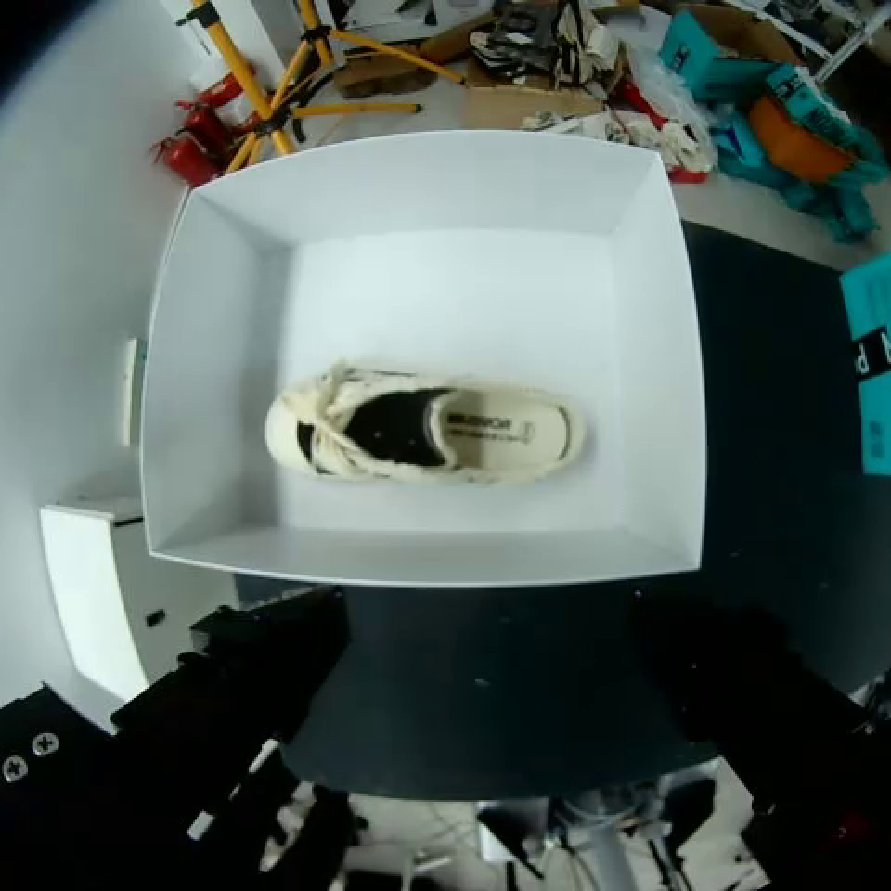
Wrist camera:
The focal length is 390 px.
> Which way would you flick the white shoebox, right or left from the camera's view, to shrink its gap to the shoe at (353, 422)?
left
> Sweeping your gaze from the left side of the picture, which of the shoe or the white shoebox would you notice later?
the white shoebox
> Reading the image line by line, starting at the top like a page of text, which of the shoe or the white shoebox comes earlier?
the white shoebox
